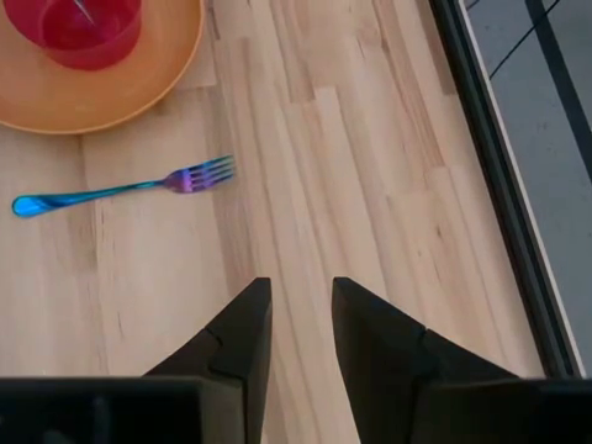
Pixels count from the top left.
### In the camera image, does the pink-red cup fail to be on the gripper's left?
no

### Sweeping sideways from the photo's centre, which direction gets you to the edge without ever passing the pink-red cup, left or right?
right

